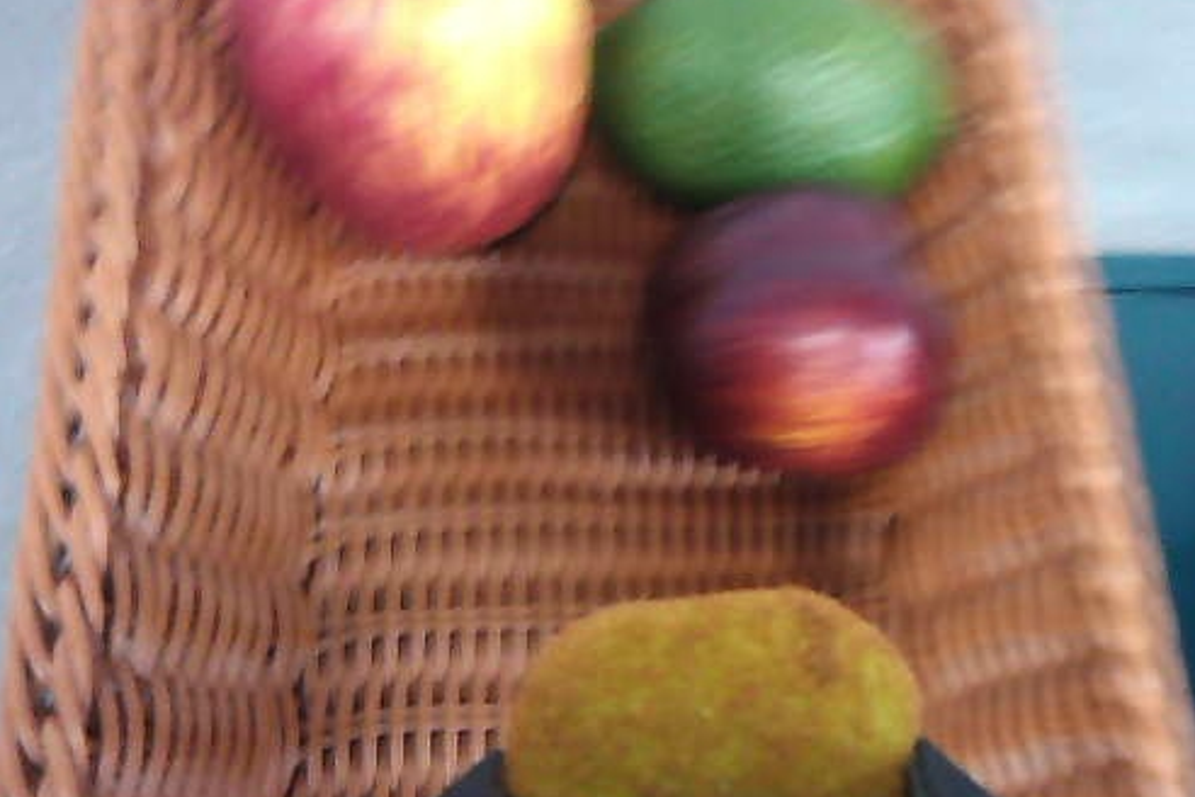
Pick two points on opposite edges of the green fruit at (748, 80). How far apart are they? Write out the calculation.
Physical span ≈ 7.9 cm
Endpoints: (596, 88), (948, 70)
Span in pixels = √((948 − 596)² + (88 − 70)²) = 352 px
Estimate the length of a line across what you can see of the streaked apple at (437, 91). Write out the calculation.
Physical span ≈ 6.7 cm
Endpoints: (251, 91), (588, 91)
Span in pixels = 588 − 251 = 337 px
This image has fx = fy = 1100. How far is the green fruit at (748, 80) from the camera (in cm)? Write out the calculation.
Depth = focal length × physical span / span in pixels = 1100 × 7.9 / 352 = 24.7 cm
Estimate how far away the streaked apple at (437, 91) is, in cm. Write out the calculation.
Depth = focal length × physical span / span in pixels = 1100 × 6.7 / 337 = 21.9 cm
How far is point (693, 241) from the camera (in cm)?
22.9
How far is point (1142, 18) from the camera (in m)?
0.346
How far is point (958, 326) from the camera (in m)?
0.245
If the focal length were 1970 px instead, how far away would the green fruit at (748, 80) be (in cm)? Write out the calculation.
Depth = focal length × physical span / span in pixels = 1970 × 7.9 / 352 = 44.2 cm
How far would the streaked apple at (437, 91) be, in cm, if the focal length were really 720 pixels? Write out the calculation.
Depth = focal length × physical span / span in pixels = 720 × 6.7 / 337 = 14.3 cm
